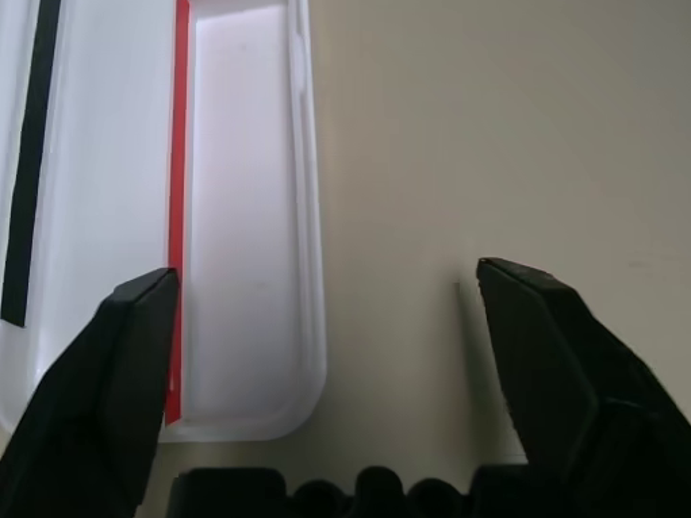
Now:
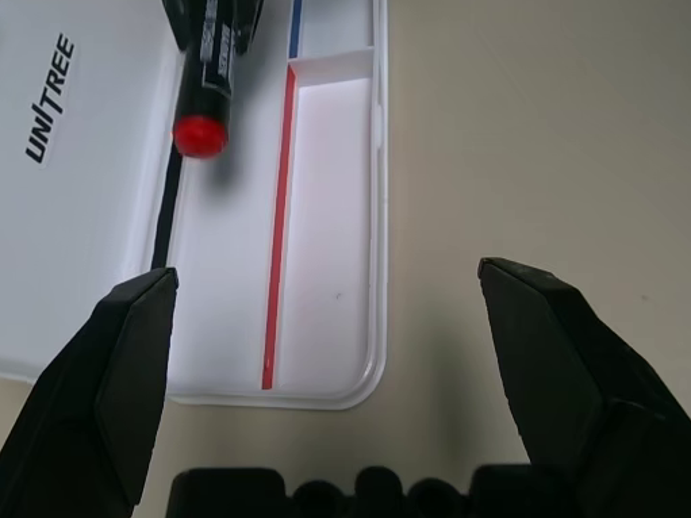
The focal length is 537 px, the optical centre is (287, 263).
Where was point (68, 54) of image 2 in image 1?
out of view
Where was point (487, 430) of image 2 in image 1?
[455, 447]
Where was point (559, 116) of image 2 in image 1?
[517, 49]
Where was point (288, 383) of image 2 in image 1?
[204, 408]
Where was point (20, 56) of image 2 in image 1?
out of view
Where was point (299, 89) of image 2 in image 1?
[195, 23]
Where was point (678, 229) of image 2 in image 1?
[662, 183]
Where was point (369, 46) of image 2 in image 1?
out of view
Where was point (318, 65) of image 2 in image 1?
out of view
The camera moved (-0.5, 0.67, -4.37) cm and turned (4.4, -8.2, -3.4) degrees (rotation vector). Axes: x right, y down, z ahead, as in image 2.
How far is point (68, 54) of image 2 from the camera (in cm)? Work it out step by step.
Match in image 1: out of view, so can't triangulate
Estimated depth: about 20.0 cm
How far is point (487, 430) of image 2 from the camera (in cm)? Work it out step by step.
Match in image 1: (455, 447)
Lens distortion: small
With the camera's turn undone = (455, 447) rotated by (-4.4, 8.2, 3.4) degrees = (537, 520)
Shift in y = 520 - 430 = 90 px
Pixels from centre = 520 - 263 = 257 px
Depth = (focal length * move down - pixels from centre * move ahead) / shift = (537 * 0.67 - 257 * (-4.37)) / 90 = (359.79 - (-1123.09)) / 90 = 1482.88 / 90 = 16.5 cm
